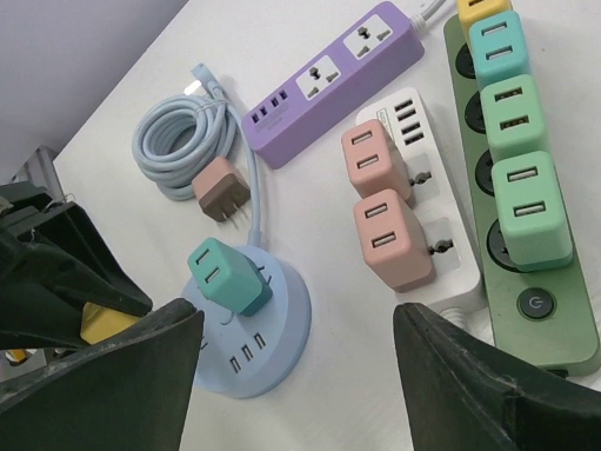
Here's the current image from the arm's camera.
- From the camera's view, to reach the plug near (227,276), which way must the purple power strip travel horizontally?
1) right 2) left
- 2) left
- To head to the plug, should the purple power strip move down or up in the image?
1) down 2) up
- 1) down
